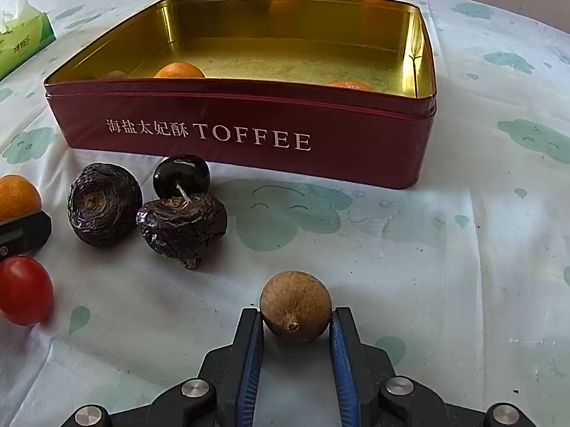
[INFO] the small brown round fruit width: 0.025 metres.
[INFO] closer to viewer the small brown round fruit vs the mandarin: The small brown round fruit.
[INFO] viewer distance to the red tomato: 0.116 metres.
